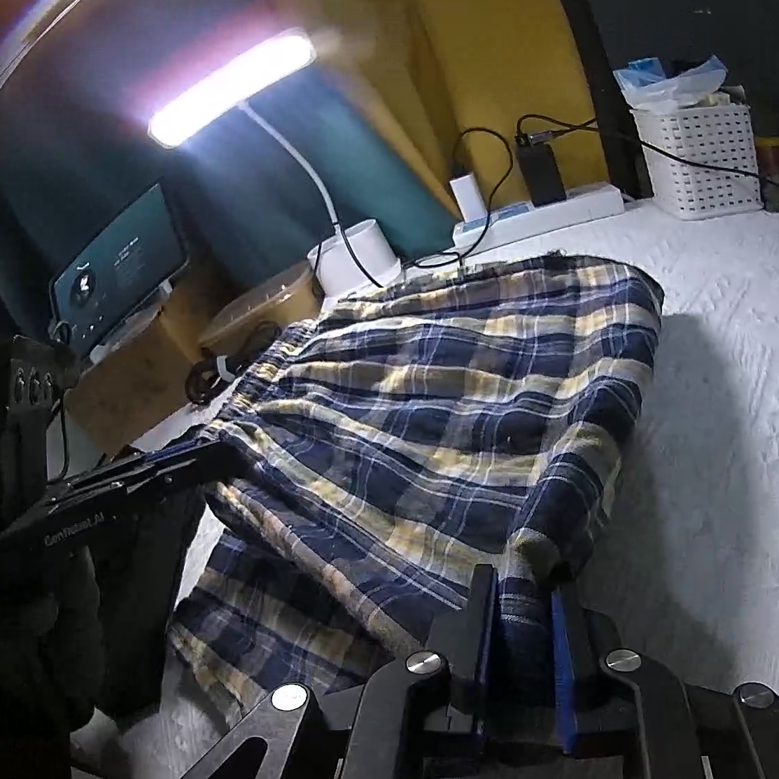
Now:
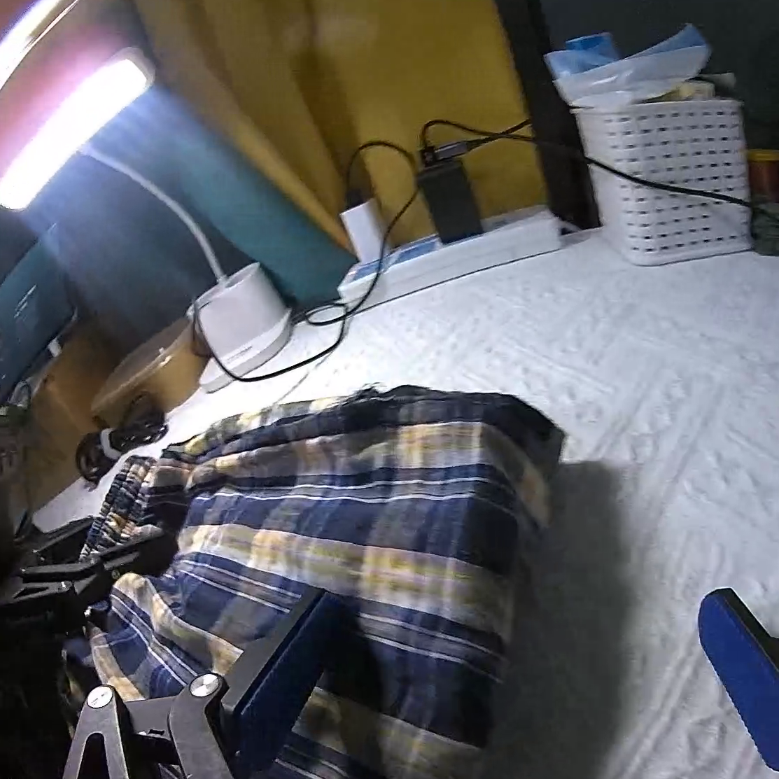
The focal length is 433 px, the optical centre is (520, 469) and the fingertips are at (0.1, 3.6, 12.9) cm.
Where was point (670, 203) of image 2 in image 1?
[705, 176]
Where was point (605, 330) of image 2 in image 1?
[671, 255]
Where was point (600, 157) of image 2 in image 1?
[656, 144]
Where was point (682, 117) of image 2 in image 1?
[710, 117]
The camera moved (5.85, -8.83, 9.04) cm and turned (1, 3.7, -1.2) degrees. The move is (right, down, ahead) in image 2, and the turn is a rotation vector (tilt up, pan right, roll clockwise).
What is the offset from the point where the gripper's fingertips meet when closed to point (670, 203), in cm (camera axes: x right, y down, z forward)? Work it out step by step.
Same point in image 1: (705, 176)
Lens distortion: too large to triangulate
Depth by eye ~ 22.5 cm
Right of the camera ~ 9.5 cm
Down from the camera ~ -16.9 cm
Offset = (right, down, depth) - fingertips = (9.5, -16.9, 22.5) - (0.1, 3.6, 12.9) = (9.4, -20.5, 9.6) cm
Is that point where the fingertips would close? no
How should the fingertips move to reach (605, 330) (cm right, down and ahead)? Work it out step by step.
Same point in image 1: (671, 255)
Lens distortion: too large to triangulate
Depth by eye ~ 22.1 cm
Right of the camera ~ 4.6 cm
Down from the camera ~ -7.5 cm
Offset = (right, down, depth) - fingertips = (4.6, -7.5, 22.1) - (0.1, 3.6, 12.9) = (4.5, -11.1, 9.2) cm
Is that point where the fingertips would close? no
